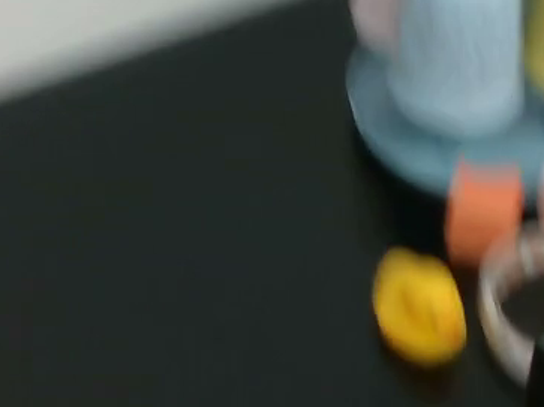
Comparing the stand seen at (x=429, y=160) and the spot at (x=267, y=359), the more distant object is the stand seen at (x=429, y=160).
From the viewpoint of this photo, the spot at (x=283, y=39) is 70.5cm away.
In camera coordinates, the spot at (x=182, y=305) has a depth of 52.1cm.
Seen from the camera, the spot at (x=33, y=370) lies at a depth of 49.6cm.
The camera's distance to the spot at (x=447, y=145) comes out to 59.0cm.
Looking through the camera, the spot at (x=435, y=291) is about 48.3cm away.
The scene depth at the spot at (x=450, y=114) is 53.3cm.
